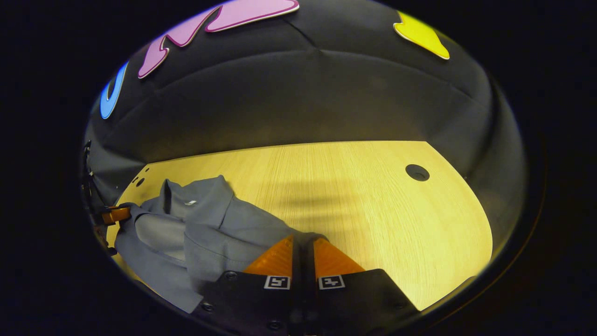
- farther of the surface at <180, 120> and the surface at <239, 90>: surface at <180, 120>
- distance camera to the surface at <252, 140> (cm): 32.5
- closer to viewer the surface at <211, 124> vs the surface at <232, 77>: surface at <232, 77>
